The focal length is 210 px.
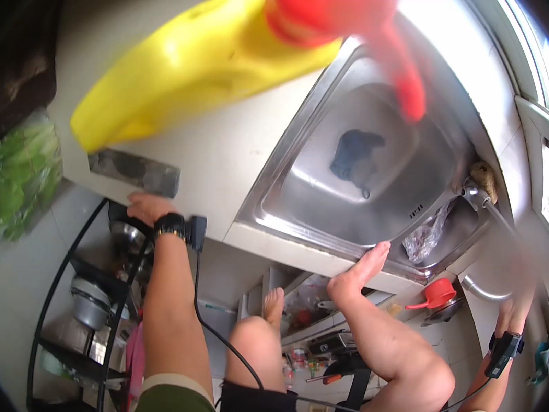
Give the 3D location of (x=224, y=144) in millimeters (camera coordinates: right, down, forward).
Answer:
(-77, -95, 310)

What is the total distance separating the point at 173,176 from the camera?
32.1cm

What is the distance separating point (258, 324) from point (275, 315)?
1.175ft

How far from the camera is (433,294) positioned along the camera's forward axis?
1.931ft

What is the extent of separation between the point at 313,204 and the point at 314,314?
1.187 m

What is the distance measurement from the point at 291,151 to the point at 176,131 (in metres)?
0.185

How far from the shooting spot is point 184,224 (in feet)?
1.218

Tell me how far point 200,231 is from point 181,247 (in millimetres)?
54

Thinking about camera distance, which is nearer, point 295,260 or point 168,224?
point 168,224

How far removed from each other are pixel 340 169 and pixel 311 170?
0.268ft

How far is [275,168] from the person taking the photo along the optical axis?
0.349 m

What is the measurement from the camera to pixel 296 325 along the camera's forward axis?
149.1 centimetres

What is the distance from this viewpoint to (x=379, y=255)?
19.38 inches

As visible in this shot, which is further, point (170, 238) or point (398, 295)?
point (398, 295)

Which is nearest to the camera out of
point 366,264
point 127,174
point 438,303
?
point 127,174

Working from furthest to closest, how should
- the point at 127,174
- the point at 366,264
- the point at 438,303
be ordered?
the point at 438,303 > the point at 366,264 > the point at 127,174

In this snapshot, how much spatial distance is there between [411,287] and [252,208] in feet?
2.175

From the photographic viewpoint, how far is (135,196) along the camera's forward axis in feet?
1.158

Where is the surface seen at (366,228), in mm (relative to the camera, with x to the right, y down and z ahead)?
(241, 57, 514)

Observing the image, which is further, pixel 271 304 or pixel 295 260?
pixel 271 304

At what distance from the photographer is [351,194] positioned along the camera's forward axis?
621mm

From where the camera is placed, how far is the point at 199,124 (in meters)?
0.280

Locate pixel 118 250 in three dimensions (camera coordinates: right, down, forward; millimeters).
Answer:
(-1012, 279, 1068)
